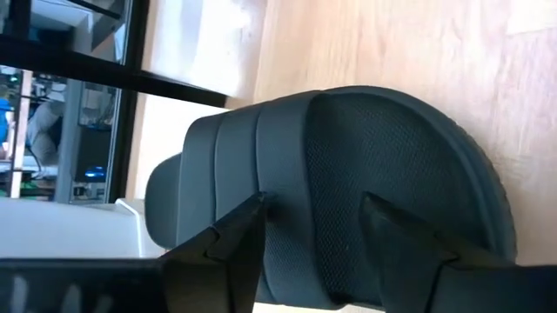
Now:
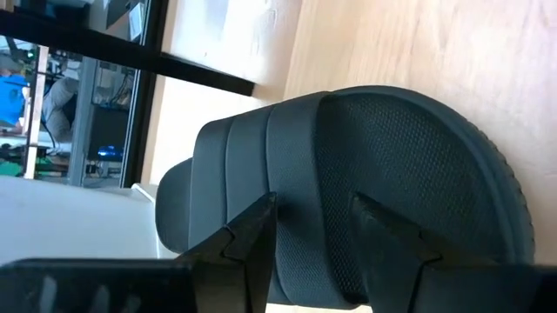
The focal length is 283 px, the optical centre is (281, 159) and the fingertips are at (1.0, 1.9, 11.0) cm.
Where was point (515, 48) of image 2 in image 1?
[437, 53]
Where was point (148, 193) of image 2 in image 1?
[132, 207]
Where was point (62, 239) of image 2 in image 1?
[44, 254]
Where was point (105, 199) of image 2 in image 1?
[88, 214]
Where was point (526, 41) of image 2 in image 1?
[444, 48]
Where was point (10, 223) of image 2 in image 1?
out of view
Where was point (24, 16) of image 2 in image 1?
[8, 41]
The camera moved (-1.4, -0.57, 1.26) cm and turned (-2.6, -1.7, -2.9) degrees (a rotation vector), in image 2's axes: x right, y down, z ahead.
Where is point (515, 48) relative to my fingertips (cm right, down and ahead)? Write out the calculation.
In image 1: (437, 53)
Lens distortion: small
Without the rotation = (437, 53) rotated by (2.6, 1.7, 2.9) degrees = (457, 45)
Parallax in x = 457 - 515 = -58 px
Pixels from centre = 457 - 281 = 176 px
Depth = (focal length · move right - pixels from centre · move ahead) / parallax = (283 · (-1.4) - 176 · 1.26) / (-58) = (-396.2 - 221.76) / (-58) = -617.96 / (-58) = 10.7 cm
Right of the camera ≈ 9.0 cm
Down from the camera ≈ -4.3 cm
From the fingertips = (right, down, depth) - fingertips = (9.0, -4.3, 10.7) - (1.0, 1.9, 11.0) = (8.0, -6.2, -0.3) cm
Between the fingers? no
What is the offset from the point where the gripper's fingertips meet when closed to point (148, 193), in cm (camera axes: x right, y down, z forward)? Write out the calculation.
In image 1: (132, 207)
Lens distortion: small
Without the rotation = (132, 207) rotated by (2.6, 1.7, 2.9) degrees = (142, 186)
Parallax in y = 186 - 193 = -7 px, too small to triangulate
Depth by eye ≈ 28.3 cm
Right of the camera = (x - centre x) · depth / focal length = (148 - 281) · 28.3 / 283 = -13.3 cm
Down from the camera = (y - centre y) · depth / focal length = (193 - 159) · 28.3 / 283 = 3.4 cm
From the fingertips = (right, down, depth) - fingertips = (-13.3, 3.4, 28.3) - (1.0, 1.9, 11.0) = (-14.3, 1.5, 17.3) cm
Between the fingers? no
